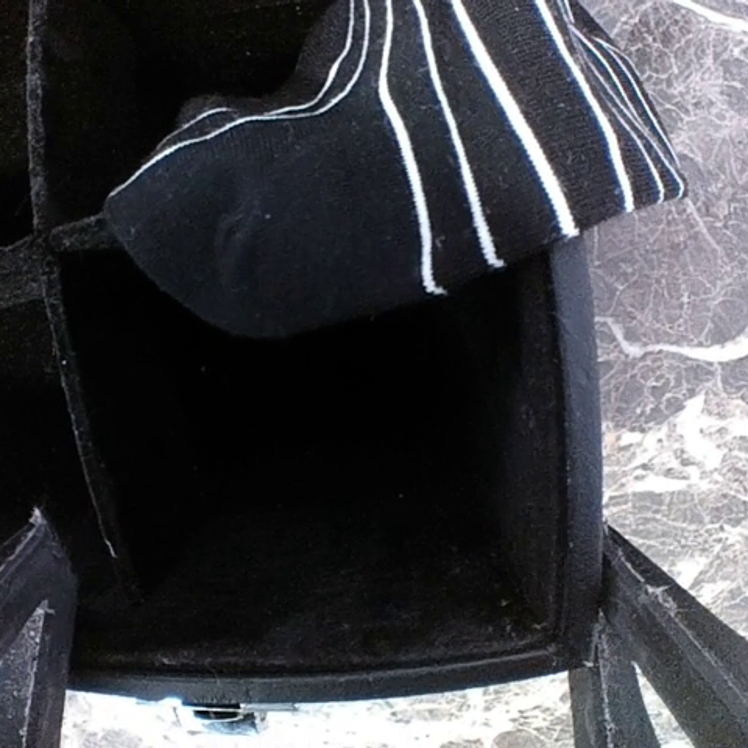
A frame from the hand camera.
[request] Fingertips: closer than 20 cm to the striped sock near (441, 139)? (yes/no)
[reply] Yes.
